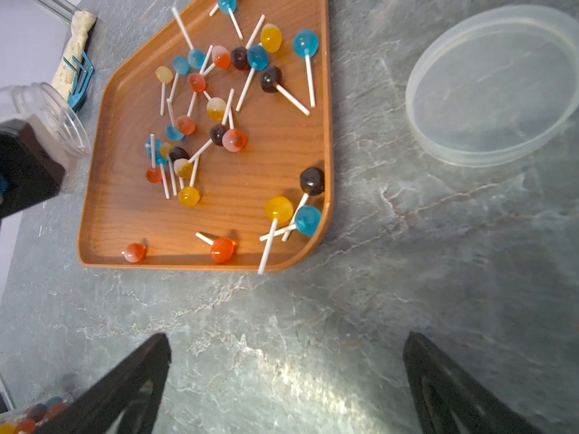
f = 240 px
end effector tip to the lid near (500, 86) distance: 5.1 inches.
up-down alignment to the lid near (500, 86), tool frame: Up 3.4 inches.
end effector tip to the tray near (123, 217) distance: 9.1 inches.
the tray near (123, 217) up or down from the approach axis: Down.
